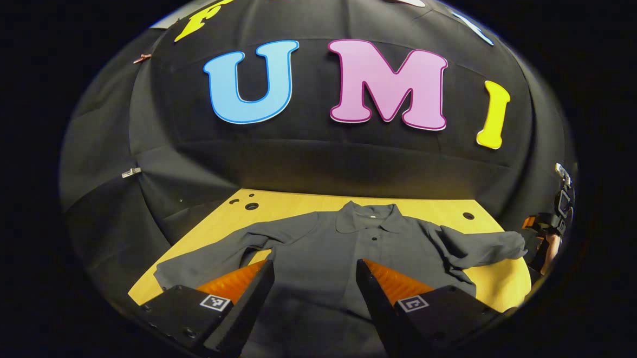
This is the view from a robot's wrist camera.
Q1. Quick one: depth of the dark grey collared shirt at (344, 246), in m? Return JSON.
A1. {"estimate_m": 0.416}

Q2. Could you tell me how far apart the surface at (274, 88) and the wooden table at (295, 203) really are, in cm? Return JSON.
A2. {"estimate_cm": 45.4}

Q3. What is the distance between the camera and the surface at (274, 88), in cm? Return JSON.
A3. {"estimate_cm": 43.7}

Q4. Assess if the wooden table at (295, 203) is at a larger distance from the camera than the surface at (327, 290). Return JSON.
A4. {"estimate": true}

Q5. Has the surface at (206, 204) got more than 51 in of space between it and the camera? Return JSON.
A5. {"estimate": false}

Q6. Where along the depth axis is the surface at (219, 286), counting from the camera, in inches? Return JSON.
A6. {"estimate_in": 3.4}

